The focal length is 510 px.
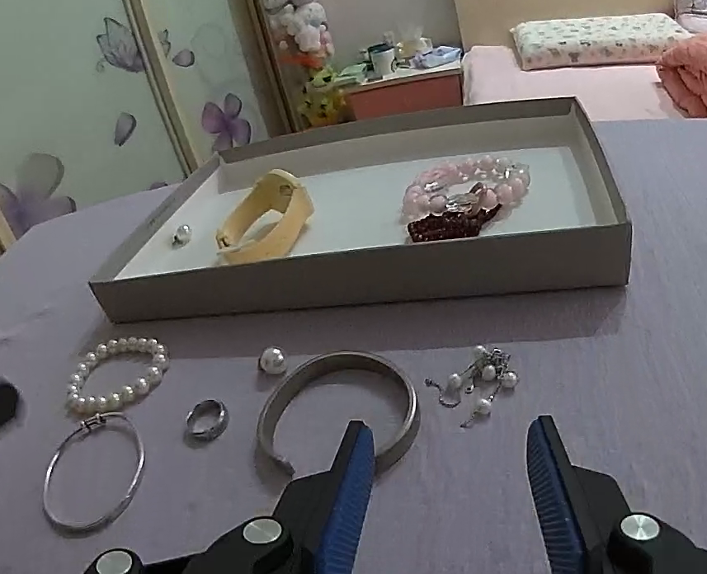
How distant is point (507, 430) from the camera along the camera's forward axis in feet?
0.574

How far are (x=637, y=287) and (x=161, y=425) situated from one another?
0.240 metres

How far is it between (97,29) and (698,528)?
5.303ft

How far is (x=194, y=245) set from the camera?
387 mm

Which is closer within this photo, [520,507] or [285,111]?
[520,507]

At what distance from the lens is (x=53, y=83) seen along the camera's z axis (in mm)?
1072

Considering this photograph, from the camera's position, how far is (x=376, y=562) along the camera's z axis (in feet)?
0.488

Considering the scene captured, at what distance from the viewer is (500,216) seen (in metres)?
0.294

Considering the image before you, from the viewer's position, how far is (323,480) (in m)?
0.096

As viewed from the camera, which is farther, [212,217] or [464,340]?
[212,217]

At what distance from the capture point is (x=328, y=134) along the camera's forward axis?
0.424 metres

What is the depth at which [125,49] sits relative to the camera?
1331 millimetres

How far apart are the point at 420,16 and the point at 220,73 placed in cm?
86.7

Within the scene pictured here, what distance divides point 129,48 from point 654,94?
155.7 cm

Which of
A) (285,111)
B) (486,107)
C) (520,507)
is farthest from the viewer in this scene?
(285,111)

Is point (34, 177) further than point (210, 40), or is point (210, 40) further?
point (210, 40)

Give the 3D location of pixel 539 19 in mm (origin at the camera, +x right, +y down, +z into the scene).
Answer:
(710, -1113, 1783)

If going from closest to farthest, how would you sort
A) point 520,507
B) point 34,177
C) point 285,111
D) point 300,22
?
point 520,507 → point 34,177 → point 300,22 → point 285,111

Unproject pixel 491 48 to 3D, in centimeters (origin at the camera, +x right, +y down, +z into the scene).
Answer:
(53.0, -99.4, 188.6)

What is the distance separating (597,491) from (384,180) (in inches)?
12.64

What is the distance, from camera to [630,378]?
0.572 feet

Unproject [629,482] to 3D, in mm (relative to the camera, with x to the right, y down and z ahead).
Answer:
(88, 65, 141)

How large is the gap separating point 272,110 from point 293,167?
195.4 cm
